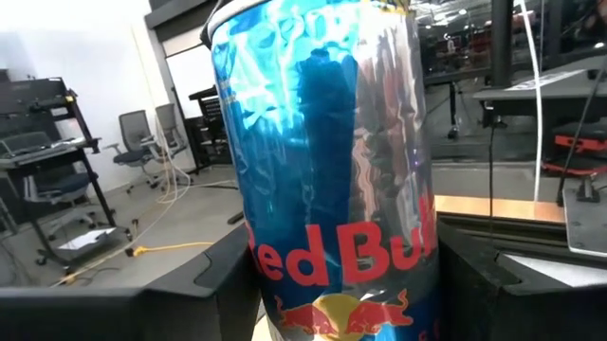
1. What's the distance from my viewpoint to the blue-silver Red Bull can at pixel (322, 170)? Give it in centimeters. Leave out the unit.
6.2
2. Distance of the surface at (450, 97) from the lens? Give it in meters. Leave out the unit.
3.479
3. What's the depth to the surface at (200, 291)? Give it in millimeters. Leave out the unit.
57
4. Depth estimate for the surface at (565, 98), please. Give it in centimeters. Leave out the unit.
62.6
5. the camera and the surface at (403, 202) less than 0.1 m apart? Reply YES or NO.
YES
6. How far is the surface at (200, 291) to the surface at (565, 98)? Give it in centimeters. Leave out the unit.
81.5
